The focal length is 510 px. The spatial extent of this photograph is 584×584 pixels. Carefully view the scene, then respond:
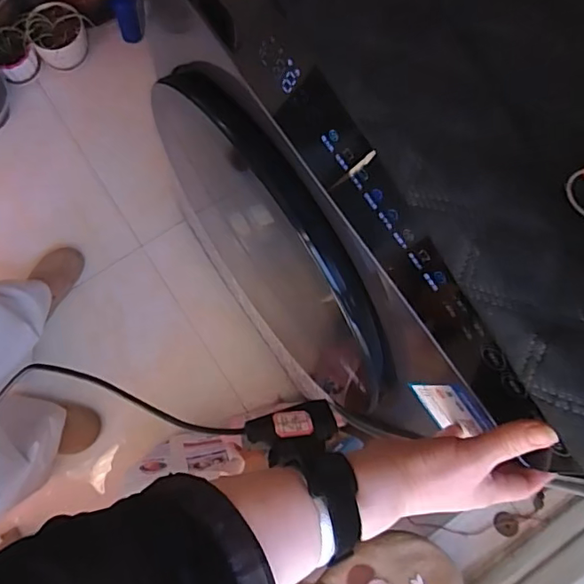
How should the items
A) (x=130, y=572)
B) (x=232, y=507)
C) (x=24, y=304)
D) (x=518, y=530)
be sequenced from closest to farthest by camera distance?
1. (x=130, y=572)
2. (x=232, y=507)
3. (x=518, y=530)
4. (x=24, y=304)

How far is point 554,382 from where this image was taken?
32.0cm

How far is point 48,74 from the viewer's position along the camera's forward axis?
1175 millimetres

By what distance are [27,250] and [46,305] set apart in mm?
189

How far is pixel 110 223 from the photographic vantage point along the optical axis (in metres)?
1.152

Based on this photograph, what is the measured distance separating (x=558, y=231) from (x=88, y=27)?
124.5cm

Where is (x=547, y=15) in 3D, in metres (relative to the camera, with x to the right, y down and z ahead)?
(0.181, -0.200, 0.383)

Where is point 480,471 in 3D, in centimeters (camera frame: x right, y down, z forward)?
(12.2, 11.9, 37.0)

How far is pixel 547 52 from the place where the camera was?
1.242 feet

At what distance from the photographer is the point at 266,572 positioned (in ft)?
1.006

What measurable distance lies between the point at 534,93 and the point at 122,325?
0.955 metres

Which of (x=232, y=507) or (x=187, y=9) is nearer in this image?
(x=232, y=507)

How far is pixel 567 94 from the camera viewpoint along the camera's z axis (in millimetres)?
375

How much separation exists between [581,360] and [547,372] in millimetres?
19

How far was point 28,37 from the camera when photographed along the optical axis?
107.0 centimetres

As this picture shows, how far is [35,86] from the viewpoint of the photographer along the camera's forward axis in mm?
1165

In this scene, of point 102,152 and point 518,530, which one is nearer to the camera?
point 518,530

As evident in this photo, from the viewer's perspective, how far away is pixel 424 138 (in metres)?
0.329

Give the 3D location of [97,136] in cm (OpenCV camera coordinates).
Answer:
(-48.5, -38.7, 119.0)

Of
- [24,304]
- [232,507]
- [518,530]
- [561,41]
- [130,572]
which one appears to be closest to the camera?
[130,572]

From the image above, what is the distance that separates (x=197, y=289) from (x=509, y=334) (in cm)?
89.1

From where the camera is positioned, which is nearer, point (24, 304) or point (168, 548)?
point (168, 548)

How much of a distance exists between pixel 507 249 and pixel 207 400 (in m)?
0.862
